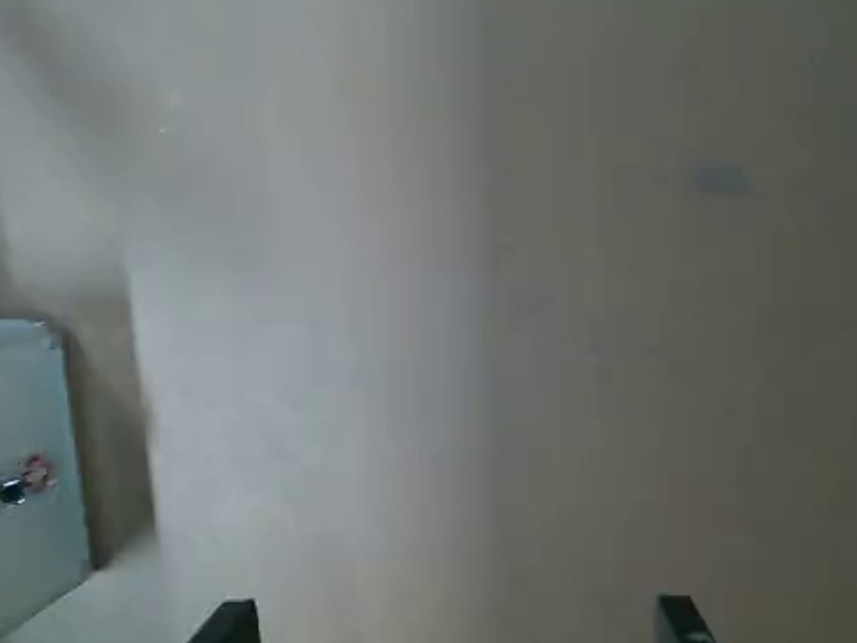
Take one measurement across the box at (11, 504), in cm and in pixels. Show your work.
Real size ~ 25.1 cm
Edges: (11, 321), (11, 627)
Size in pixels = 627 - 321 = 306 px
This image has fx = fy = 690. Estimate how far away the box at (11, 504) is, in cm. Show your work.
Depth = focal length * real size / size in pixels = 690 * 25.1 / 306 = 56.6 cm
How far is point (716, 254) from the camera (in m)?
0.508
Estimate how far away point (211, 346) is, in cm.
58.8
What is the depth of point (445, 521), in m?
0.586
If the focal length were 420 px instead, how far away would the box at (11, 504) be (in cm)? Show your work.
Depth = focal length * real size / size in pixels = 420 * 25.1 / 306 = 34.5 cm
